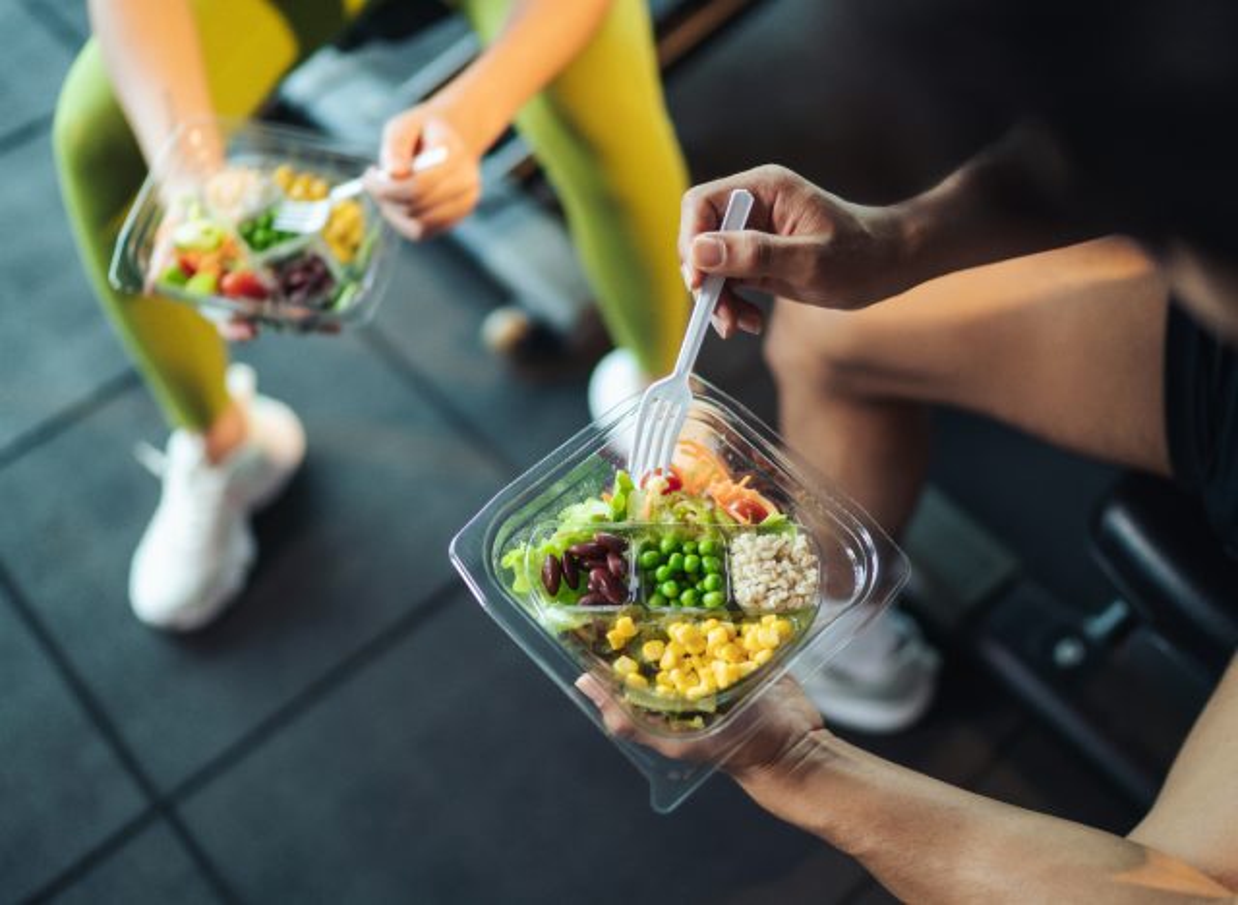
> How far is the clear plastic container near (583,629) from where the picture was taken (centimetres)?
86.0 cm
> Tell me how far into the scene the salad near (672,586) sits, measured from the camera. I need it in centimetres.
85.6 cm
> Now determine: the white plastic fork near (677,387) or the white sneaker near (211,513), which is farther from the camera?
the white sneaker
